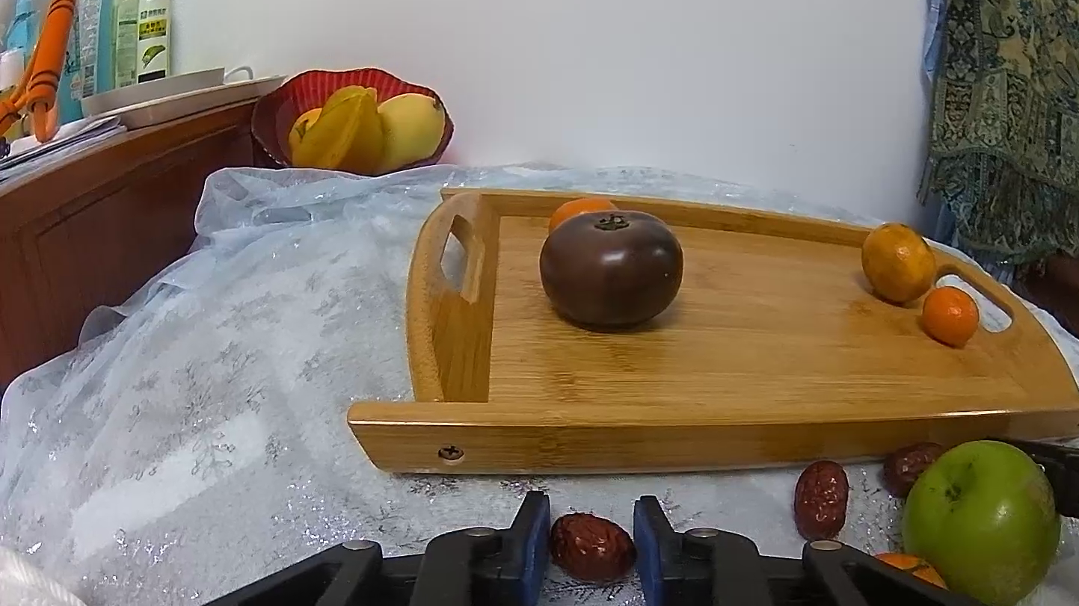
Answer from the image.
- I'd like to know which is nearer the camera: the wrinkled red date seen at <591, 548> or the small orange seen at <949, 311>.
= wrinkled red date
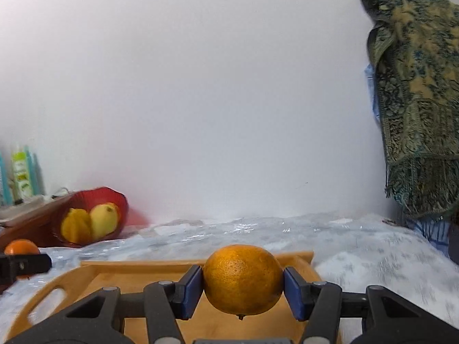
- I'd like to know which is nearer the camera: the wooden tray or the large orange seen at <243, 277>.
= large orange
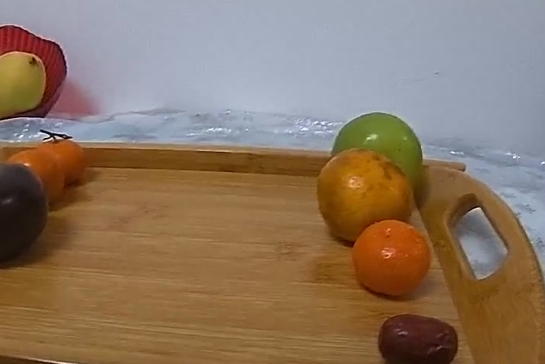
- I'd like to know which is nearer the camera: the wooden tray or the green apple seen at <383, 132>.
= wooden tray
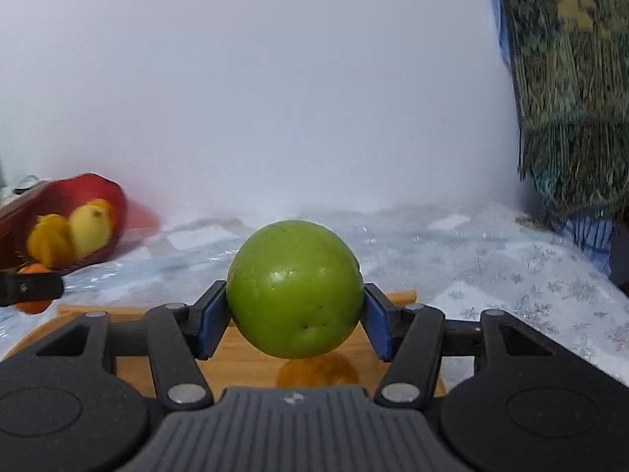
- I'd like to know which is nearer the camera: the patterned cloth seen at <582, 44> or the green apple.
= green apple
